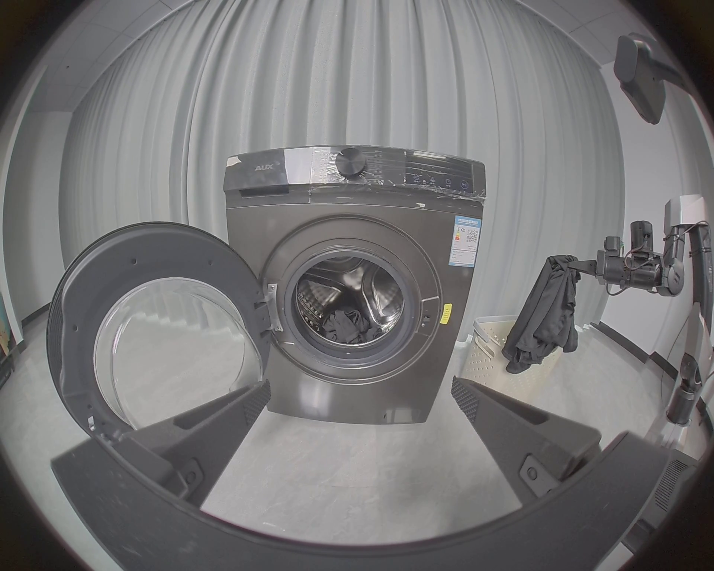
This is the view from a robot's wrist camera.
Of the two, the point at (206, 212) and the point at (453, 244), which one is farther back?
A. the point at (453, 244) B. the point at (206, 212)
Answer:
B
How far does the point at (445, 179) lie from the point of view of this shot?
A. 13.6 inches B. 6.4 inches C. 28.8 inches D. 61.1 inches
Answer:
A
Determine the distance from the point at (455, 174) to the point at (522, 179).
A. 17.2 inches B. 34.8 inches
Answer:
B
How far away does the point at (438, 418) sit from the point where this was shot?
A. 241.9 inches B. 113.2 inches C. 24.8 inches D. 53.0 inches
Answer:
C
How far is it from the point at (445, 179) over to the point at (385, 351)?
A. 30.9 inches B. 17.1 inches
Answer:
B
